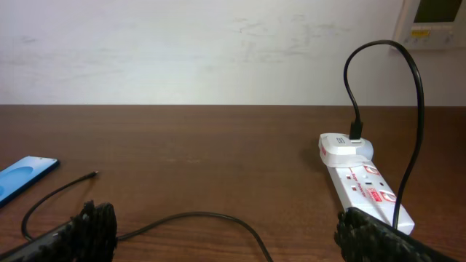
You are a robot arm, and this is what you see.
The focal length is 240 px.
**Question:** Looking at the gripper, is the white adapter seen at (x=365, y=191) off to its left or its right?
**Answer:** right

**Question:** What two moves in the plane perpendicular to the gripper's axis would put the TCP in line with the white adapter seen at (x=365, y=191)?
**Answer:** 17 cm right, then 13 cm down

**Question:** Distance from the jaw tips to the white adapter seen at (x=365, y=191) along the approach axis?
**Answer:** ~17 cm

